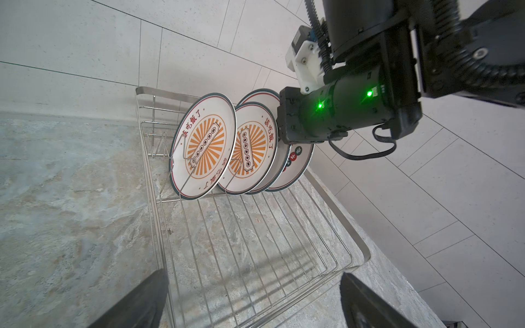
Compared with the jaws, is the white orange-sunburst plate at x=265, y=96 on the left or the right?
Right.
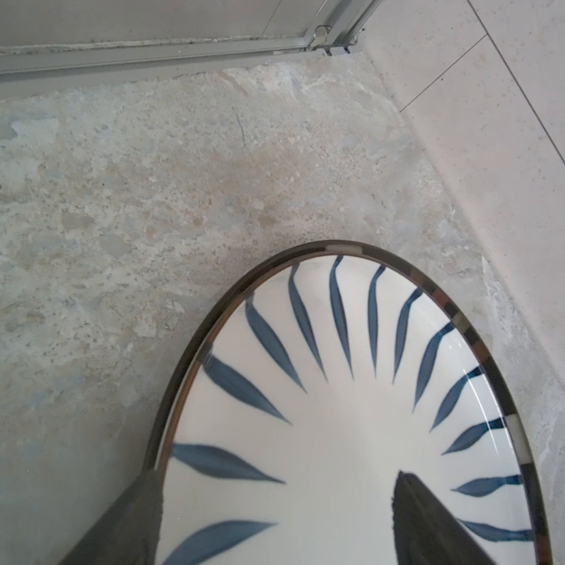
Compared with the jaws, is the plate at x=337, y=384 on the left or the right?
Right.
